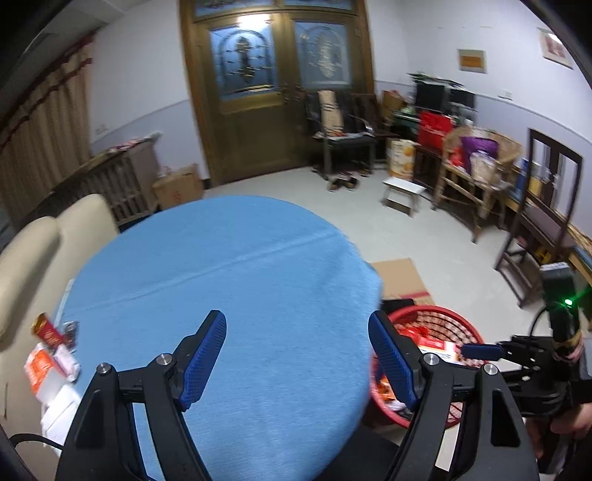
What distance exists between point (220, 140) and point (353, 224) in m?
1.79

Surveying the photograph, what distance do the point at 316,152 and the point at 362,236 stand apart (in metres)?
1.66

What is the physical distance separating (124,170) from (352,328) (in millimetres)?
2176

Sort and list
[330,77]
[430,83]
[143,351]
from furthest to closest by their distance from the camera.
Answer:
[330,77] → [430,83] → [143,351]

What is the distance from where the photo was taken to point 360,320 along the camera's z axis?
0.32 meters

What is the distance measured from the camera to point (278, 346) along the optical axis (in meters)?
0.30

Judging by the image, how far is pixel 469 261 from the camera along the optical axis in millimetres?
1165

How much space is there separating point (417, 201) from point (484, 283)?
2.825ft

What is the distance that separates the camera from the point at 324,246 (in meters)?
0.47

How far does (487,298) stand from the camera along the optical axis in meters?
0.93

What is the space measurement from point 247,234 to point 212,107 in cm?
228.0

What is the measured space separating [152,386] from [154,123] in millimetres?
2755

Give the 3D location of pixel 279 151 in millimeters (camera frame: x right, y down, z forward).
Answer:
(-189, -1246, 2544)

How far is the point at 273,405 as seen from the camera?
0.780 feet

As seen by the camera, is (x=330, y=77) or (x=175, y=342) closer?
(x=175, y=342)

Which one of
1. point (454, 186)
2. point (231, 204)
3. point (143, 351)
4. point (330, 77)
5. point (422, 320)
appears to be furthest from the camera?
point (330, 77)

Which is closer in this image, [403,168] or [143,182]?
[143,182]

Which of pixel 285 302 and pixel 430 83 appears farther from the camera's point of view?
pixel 430 83

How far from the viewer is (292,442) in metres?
0.20

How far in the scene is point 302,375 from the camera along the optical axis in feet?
0.88

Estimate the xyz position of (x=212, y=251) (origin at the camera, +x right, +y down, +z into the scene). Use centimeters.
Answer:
(-19.0, -0.7, 50.0)

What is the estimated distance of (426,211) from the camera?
165.8 cm

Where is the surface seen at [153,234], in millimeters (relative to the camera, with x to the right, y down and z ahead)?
(-437, -62, 605)
